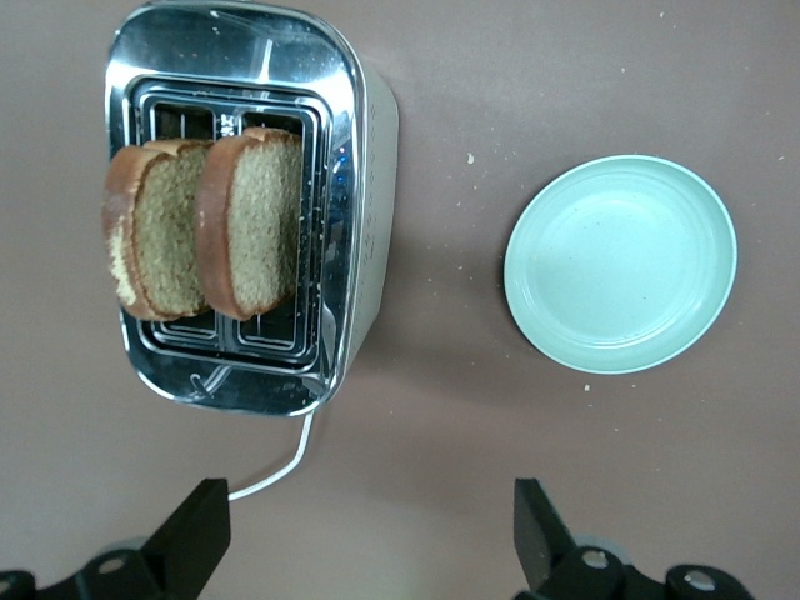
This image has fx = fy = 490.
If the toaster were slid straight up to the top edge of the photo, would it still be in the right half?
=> no
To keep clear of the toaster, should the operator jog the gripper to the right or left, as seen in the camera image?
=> right
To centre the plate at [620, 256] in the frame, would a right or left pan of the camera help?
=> right
